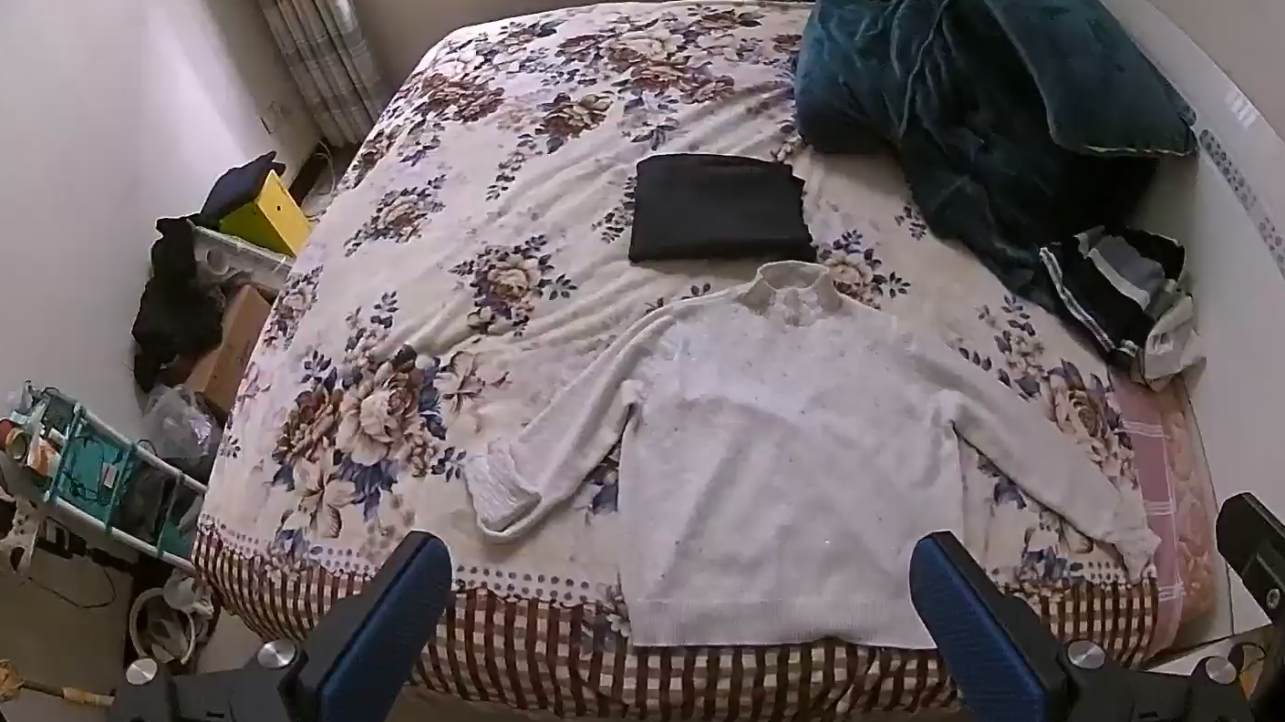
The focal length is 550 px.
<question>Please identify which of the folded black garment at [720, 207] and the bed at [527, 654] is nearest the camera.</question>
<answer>the bed</answer>
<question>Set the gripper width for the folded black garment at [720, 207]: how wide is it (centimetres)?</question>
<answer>28.5 centimetres</answer>
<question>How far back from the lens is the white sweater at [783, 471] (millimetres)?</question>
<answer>704 millimetres</answer>
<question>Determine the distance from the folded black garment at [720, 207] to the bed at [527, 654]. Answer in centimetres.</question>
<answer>73.0 centimetres</answer>
